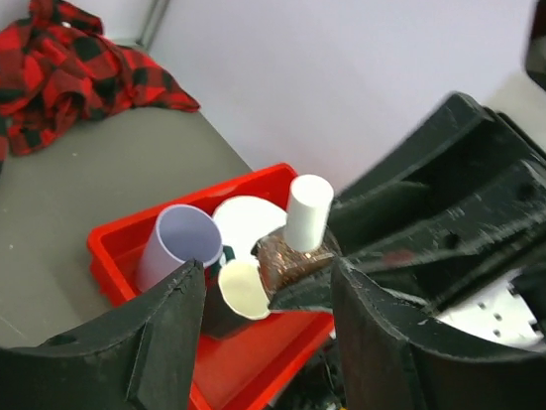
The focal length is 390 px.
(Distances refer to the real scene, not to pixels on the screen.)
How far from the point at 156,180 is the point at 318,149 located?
1.052 feet

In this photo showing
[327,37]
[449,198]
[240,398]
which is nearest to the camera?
[449,198]

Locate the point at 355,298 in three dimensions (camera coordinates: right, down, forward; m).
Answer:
(0.022, 0.025, 0.102)

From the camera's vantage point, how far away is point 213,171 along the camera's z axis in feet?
2.511

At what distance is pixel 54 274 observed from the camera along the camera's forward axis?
48.2 cm

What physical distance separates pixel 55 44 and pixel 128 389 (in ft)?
2.176

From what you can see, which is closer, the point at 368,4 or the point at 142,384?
the point at 142,384

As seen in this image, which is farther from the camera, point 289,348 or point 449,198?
point 289,348

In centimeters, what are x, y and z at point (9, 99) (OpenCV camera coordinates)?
(-37.5, -14.9, 54.0)

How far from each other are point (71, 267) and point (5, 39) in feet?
1.144

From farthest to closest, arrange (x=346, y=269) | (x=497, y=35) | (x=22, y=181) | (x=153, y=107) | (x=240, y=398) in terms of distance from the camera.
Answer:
1. (x=153, y=107)
2. (x=497, y=35)
3. (x=22, y=181)
4. (x=240, y=398)
5. (x=346, y=269)

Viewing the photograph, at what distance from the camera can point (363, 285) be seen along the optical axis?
11.0cm

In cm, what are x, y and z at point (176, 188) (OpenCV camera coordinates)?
(-17.0, -3.0, 68.4)

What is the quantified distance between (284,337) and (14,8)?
69.3cm

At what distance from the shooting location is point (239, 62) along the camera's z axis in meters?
0.805

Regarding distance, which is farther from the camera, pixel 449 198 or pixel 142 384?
pixel 449 198

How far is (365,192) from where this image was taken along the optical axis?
0.184m

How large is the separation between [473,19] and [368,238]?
0.529m

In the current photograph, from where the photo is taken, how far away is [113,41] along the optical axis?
2.783 ft

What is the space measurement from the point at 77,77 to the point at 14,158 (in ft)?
0.489

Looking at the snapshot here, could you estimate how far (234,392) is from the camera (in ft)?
1.689

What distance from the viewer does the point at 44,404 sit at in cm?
5.0

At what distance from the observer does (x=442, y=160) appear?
18.1 centimetres
